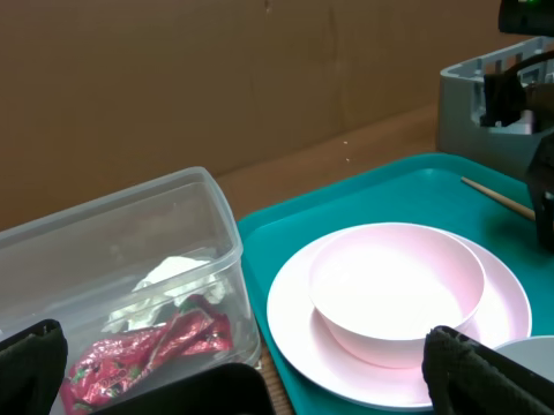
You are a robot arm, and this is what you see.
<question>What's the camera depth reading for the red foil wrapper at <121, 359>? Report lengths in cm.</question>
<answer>~29cm</answer>
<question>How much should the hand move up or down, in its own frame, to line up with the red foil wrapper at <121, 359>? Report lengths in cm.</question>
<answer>Down by 16cm</answer>
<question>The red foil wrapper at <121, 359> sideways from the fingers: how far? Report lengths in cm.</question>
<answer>Left by 10cm</answer>
